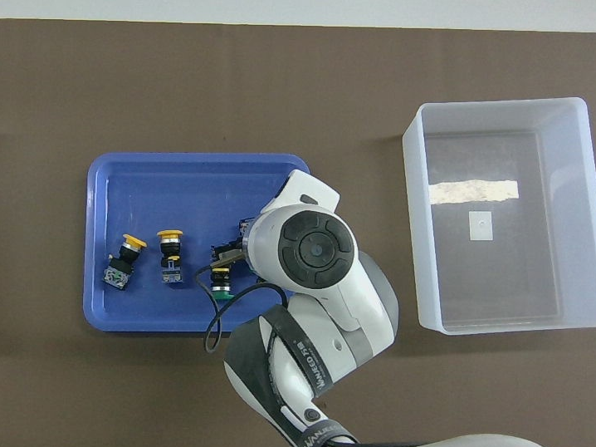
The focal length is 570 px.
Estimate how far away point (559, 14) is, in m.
0.940
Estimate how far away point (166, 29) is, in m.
0.929
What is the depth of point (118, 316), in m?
0.849
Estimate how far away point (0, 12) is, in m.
0.929
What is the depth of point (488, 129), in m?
0.900
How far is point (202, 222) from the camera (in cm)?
88.4
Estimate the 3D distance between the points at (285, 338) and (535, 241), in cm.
55.6
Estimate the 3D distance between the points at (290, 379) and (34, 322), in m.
0.475
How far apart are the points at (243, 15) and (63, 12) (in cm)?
29.5
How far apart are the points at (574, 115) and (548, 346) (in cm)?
34.5
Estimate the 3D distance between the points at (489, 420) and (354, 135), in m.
0.479
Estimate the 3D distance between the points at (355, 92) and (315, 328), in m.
0.513
